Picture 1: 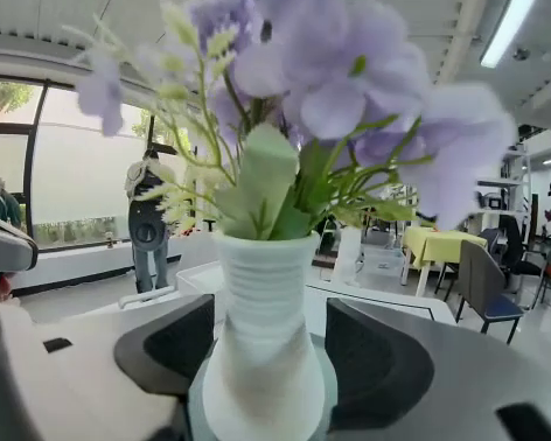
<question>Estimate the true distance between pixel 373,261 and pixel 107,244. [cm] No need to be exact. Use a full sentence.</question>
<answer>Taking depth into account, pixel 373,261 and pixel 107,244 are 372 centimetres apart.</answer>
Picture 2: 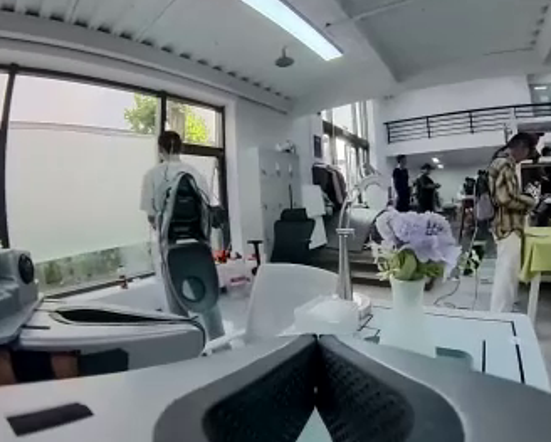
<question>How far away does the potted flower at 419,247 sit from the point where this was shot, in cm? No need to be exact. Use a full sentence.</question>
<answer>The estimated depth of the potted flower at 419,247 from the camera is 31 centimetres.</answer>
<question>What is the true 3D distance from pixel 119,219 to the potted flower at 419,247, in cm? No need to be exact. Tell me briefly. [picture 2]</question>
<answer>Straight-line distance, pixel 119,219 to the potted flower at 419,247: 312 centimetres.</answer>
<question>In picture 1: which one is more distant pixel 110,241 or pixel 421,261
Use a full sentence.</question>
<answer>Comparing pixel 110,241 with pixel 421,261, the object at greater depth is pixel 110,241.</answer>
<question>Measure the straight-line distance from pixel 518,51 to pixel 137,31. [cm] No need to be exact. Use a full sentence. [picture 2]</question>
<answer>Taking depth into account, pixel 518,51 and pixel 137,31 are 419 centimetres apart.</answer>
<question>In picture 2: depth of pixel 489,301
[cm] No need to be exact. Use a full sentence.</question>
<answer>The image puts pixel 489,301 at a depth of 186 centimetres.</answer>
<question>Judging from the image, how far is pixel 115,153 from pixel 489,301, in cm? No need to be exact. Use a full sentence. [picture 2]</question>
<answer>The distance from pixel 115,153 to pixel 489,301 is 422 centimetres.</answer>
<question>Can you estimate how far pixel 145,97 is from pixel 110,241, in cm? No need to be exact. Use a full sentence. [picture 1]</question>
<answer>distance from pixel 110,241 to pixel 145,97 is roughly 213 centimetres</answer>
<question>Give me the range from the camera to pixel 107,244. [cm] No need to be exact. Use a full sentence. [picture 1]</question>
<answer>Measured from the camera, pixel 107,244 is 179 centimetres away.</answer>
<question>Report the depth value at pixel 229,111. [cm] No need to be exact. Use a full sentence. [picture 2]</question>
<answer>From where the picture was taken, pixel 229,111 is about 336 centimetres away.</answer>
